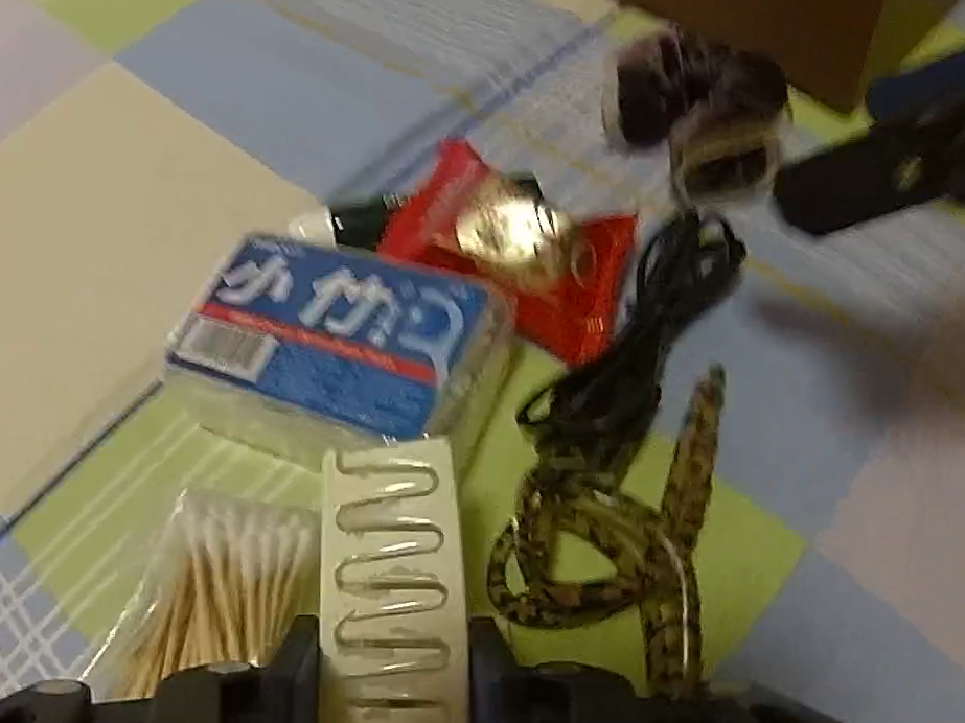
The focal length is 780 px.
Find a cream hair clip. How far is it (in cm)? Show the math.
Location: (392, 573)
Opposite edges: (320, 639), (467, 643)
Apparent size = √((467 − 320)² + (643 − 639)²) = 147 px
True size ≈ 2.7 cm
Depth = focal length × true size / apparent size = 780 × 2.7 / 147 = 14.3 cm
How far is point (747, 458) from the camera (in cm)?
19.4
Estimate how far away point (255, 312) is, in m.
0.201
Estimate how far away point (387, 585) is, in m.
0.144
